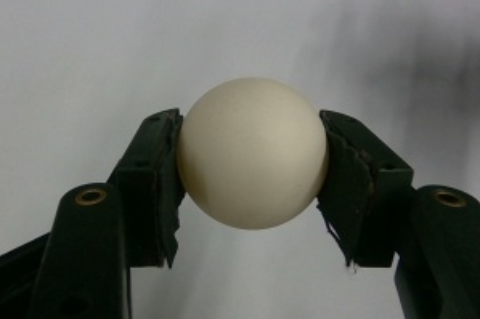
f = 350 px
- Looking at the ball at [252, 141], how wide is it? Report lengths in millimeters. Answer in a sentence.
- My estimate is 35 millimetres.
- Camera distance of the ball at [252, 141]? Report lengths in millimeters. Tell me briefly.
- Close to 72 millimetres.
